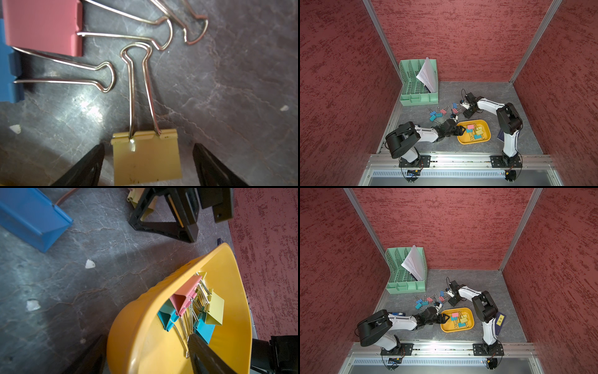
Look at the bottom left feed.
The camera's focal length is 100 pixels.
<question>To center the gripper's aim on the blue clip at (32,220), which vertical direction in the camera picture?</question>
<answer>up</answer>
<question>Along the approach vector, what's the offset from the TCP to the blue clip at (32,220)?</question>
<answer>0.4 in</answer>
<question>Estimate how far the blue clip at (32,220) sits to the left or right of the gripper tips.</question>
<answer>2.8 in left</answer>
